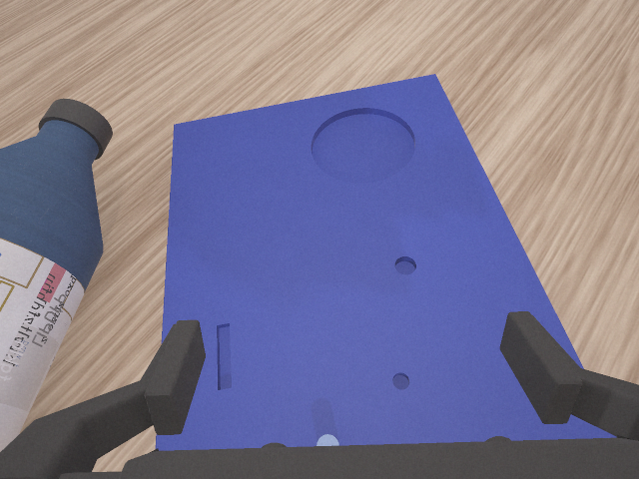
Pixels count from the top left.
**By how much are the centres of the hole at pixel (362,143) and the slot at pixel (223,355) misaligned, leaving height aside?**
126 millimetres

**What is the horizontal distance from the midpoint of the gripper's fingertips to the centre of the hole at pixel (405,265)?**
50 millimetres

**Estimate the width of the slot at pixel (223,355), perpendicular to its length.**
5 millimetres

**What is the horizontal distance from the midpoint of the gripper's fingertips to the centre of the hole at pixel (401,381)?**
16 millimetres

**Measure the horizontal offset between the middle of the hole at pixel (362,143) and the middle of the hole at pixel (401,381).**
122 millimetres

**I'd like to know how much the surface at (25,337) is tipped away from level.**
82 degrees

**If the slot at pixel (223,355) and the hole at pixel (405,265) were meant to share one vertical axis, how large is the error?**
83 millimetres

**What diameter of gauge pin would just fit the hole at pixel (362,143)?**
55 millimetres

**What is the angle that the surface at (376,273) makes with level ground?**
0 degrees

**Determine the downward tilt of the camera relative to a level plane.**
57 degrees

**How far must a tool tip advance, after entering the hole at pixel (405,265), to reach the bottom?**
4 millimetres

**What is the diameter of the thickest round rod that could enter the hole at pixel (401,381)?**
6 millimetres

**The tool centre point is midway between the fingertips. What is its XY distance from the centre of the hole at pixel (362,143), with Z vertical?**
119 millimetres

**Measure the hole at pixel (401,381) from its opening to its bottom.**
4 millimetres

